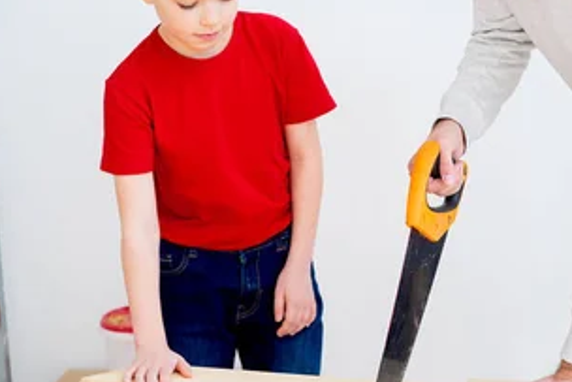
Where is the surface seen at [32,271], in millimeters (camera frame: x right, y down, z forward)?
(-592, 189, 2642)

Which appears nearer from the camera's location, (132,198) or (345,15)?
(132,198)

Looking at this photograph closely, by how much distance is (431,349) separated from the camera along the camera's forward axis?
2.58 m

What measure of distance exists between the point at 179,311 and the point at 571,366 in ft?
2.26

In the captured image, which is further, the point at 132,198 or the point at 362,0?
the point at 362,0

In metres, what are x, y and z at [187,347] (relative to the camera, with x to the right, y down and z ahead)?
(-0.16, 0.25, 1.77)

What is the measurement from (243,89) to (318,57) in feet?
2.56

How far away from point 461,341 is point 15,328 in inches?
41.5

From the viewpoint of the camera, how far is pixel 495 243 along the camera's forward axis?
2.51 m

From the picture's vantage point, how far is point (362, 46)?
2460 mm

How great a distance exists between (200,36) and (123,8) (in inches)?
36.2

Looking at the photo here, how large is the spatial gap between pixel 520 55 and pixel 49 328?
1440 millimetres

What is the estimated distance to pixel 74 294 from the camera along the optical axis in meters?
2.64

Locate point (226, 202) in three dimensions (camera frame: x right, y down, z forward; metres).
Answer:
(-0.09, 0.02, 1.72)

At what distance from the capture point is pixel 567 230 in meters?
2.48

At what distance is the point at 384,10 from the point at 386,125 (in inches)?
10.2

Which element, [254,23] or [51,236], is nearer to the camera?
[254,23]

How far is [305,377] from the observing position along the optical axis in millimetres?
1517

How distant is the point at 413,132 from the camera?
8.14 ft

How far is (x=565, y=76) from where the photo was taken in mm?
1585

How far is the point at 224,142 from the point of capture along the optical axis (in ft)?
5.63
